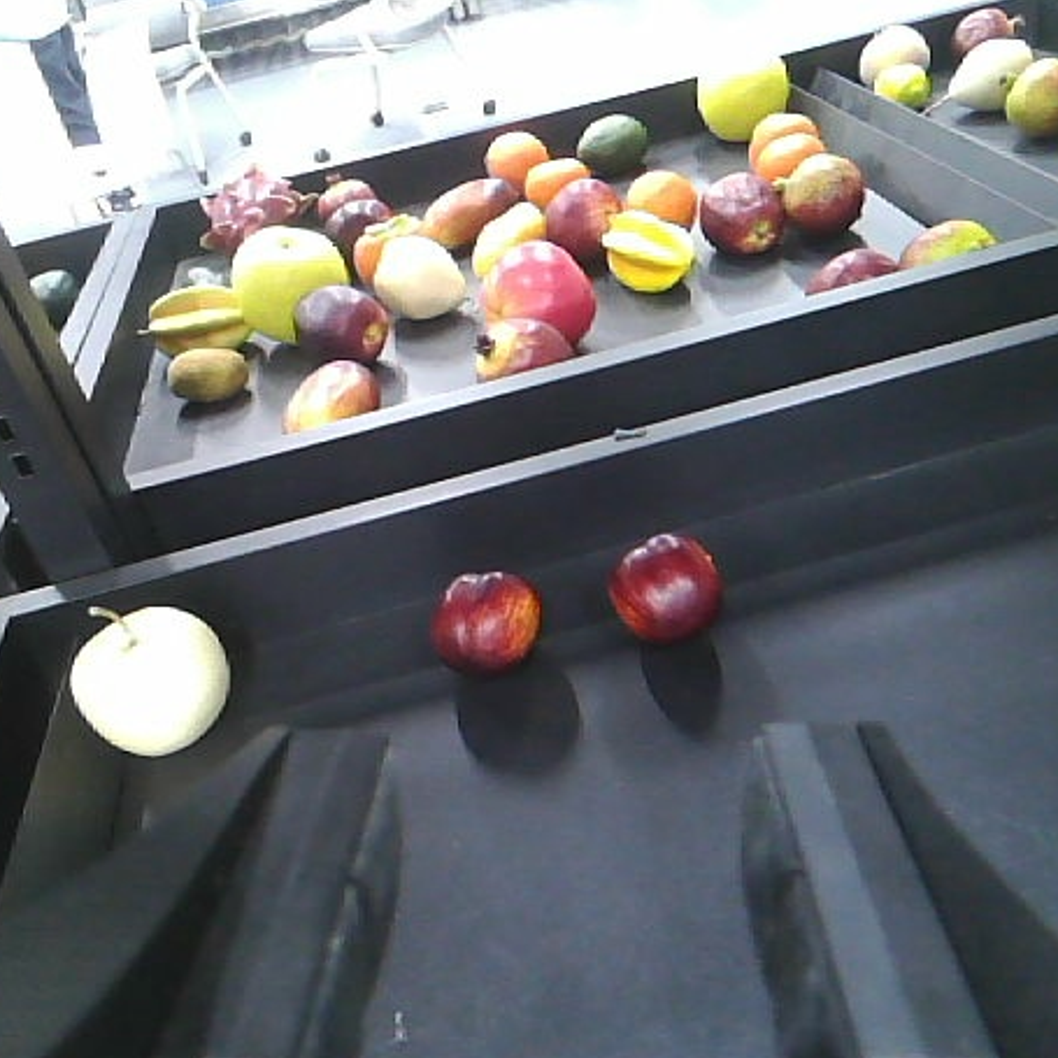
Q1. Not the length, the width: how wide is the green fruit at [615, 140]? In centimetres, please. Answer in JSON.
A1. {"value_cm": 8.4}

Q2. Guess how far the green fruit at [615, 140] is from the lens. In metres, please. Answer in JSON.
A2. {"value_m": 1.376}

